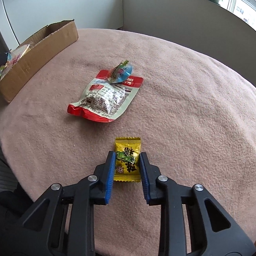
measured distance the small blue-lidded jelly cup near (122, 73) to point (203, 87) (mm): 135
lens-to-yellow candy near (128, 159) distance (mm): 113
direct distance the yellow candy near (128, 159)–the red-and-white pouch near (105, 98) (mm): 80
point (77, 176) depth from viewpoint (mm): 118
